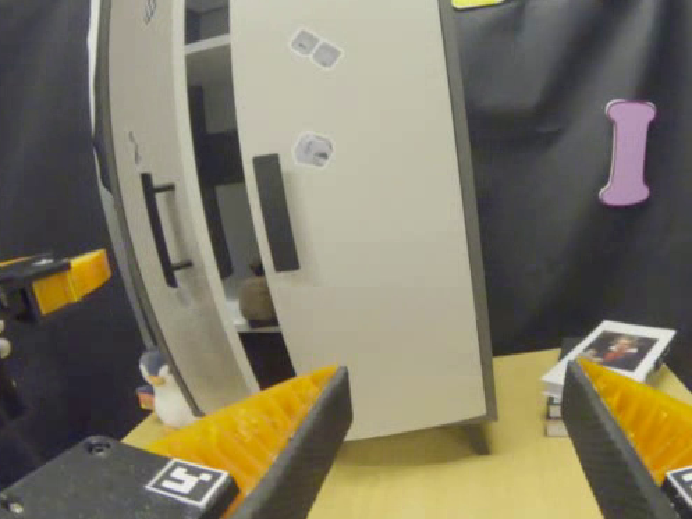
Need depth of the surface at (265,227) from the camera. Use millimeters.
497
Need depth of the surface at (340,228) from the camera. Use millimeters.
511
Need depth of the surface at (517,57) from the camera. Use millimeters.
896
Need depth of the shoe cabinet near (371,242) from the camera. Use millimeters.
519
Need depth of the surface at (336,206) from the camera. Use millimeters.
502
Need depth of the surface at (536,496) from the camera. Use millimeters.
533
